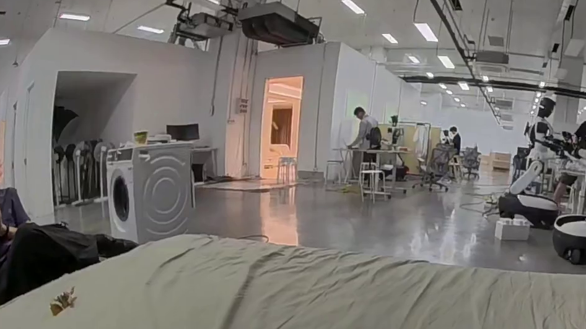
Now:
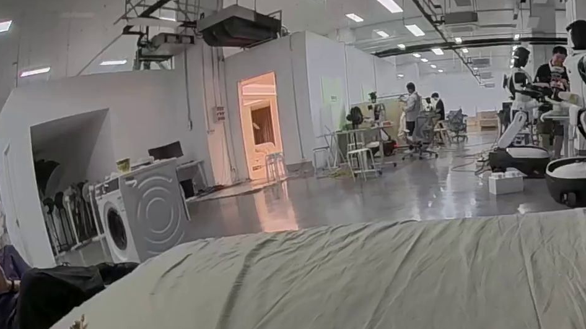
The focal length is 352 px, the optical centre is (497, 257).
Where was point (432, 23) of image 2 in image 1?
[464, 57]
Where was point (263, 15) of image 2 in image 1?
[303, 18]
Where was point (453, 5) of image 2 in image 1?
[486, 44]
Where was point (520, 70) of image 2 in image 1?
[543, 120]
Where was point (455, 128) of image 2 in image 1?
[468, 165]
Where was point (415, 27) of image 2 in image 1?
[446, 58]
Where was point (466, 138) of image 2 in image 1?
[477, 177]
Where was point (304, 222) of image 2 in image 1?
[306, 233]
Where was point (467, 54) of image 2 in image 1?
[491, 93]
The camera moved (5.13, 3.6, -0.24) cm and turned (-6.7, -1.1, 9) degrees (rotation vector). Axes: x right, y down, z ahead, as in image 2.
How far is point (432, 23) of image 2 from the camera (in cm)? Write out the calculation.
Match in image 1: (464, 57)
Lens distortion: too large to triangulate
Depth by eye ≈ 623.8 cm
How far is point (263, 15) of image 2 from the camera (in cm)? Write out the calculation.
Match in image 1: (303, 18)
Lens distortion: too large to triangulate
Depth by eye ≈ 477.2 cm
